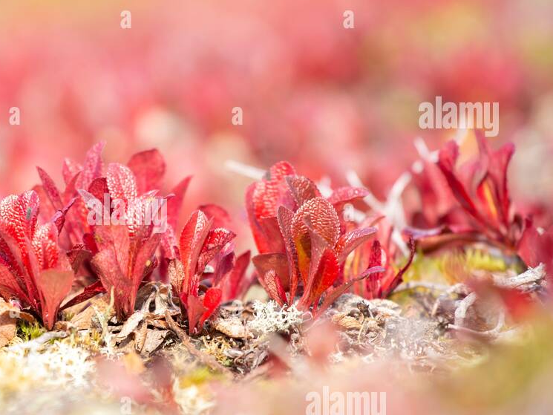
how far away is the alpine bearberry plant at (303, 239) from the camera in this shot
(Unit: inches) Around 15.9 inches.
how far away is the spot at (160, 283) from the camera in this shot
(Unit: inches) Around 16.4 inches.
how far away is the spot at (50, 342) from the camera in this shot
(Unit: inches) Around 16.1 inches.
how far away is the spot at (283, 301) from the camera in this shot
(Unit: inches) Around 16.2 inches.
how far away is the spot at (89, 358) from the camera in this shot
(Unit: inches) Around 15.8 inches.
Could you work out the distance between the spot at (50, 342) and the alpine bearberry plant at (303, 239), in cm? Around 8.6 centimeters.
